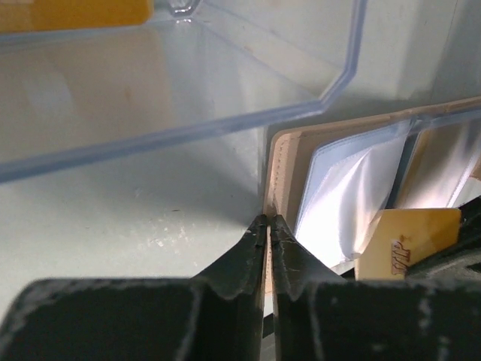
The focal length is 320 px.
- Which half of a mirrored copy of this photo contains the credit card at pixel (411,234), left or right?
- Left.
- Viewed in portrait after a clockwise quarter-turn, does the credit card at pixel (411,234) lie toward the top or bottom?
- Bottom.
